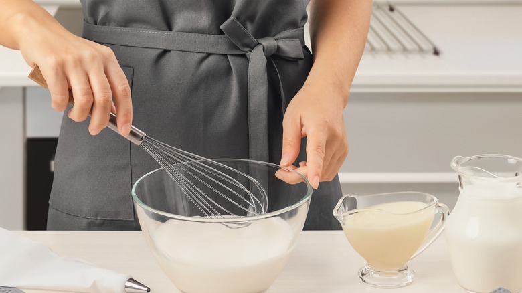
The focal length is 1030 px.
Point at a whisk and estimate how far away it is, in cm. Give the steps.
Position in the image: (195, 174)
Endpoints: (29, 75), (266, 212)
Size in pixels = √((266 - 29)² + (212 - 75)²) = 274 px
Actual size ≈ 30.0 cm
Depth = focal length × actual size / size in pixels = 1030 × 30.0 / 274 = 112.8 cm
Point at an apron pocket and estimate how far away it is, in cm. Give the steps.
Position in the image: (93, 172)
Endpoints: (96, 219), (122, 66)
Size in pixels = √((122 - 96)² + (219 - 66)²) = 155 px
Actual size ≈ 19.2 cm
Depth = focal length × actual size / size in pixels = 1030 × 19.2 / 155 = 127.6 cm
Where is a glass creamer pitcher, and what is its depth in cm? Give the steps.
Position in the image: (389, 233)
Endpoints: (356, 250), (443, 205)
Size in pixels = √((443 - 356)² + (250 - 205)²) = 98 px
Actual size ≈ 10.2 cm
Depth = focal length × actual size / size in pixels = 1030 × 10.2 / 98 = 107.2 cm
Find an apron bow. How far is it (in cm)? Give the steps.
Position in the image: (261, 78)
Endpoints: (261, 38), (262, 160)
Size in pixels = √((262 - 261)² + (160 - 38)²) = 122 px
Actual size ≈ 15.0 cm
Depth = focal length × actual size / size in pixels = 1030 × 15.0 / 122 = 126.6 cm
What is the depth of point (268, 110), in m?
1.302
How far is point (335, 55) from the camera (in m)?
1.261
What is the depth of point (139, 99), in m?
1.277
